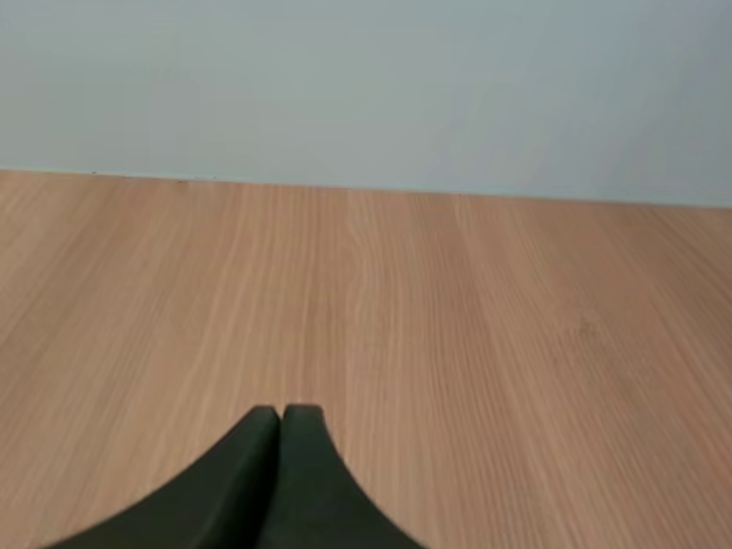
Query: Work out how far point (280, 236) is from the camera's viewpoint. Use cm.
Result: I'd estimate 42.1 cm.
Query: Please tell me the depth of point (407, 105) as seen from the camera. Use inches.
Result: 17.7 in from the camera.
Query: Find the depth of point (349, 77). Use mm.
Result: The depth is 436 mm.
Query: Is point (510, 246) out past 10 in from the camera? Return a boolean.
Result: true
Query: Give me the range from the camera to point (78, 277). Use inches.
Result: Around 14.3 in.
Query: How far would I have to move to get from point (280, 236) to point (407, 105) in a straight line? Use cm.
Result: About 13.7 cm, straight-line.
